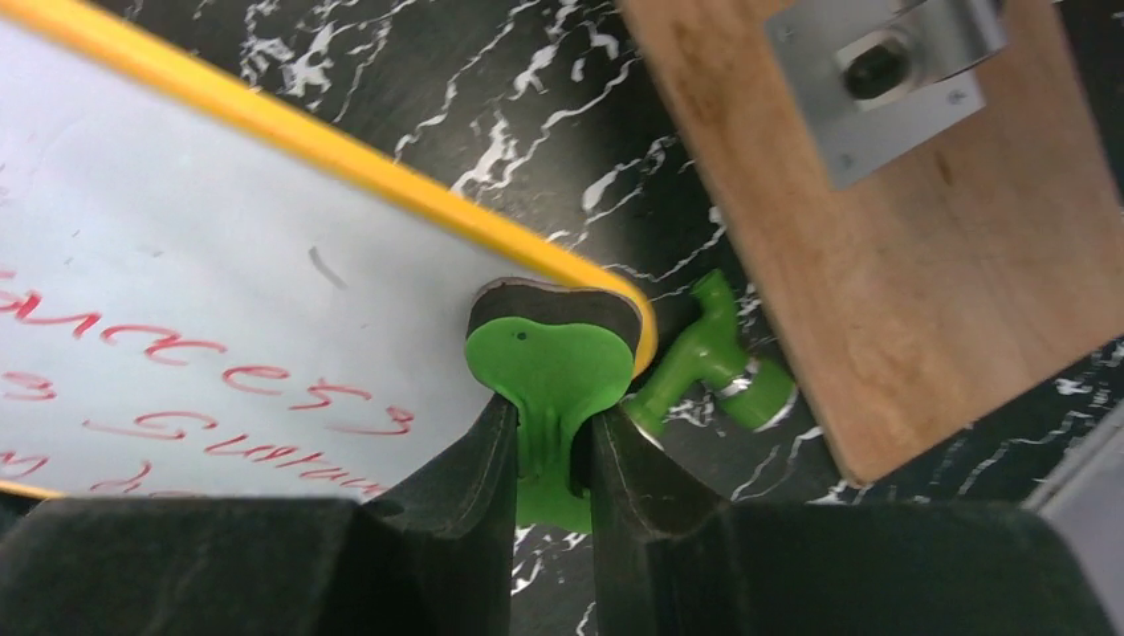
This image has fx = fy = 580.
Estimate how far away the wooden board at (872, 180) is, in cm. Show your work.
Physical span: about 22.2 cm
Opposite edges: (736, 246), (1077, 83)
Span in the image = sqrt((1077 - 736)^2 + (246 - 83)^2) = 378 px
Distance from the camera = focal length * physical span / span in the image = 580 * 22.2 / 378 = 34.1 cm
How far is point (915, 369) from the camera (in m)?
0.340
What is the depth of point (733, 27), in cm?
30.0
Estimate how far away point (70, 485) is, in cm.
24.2
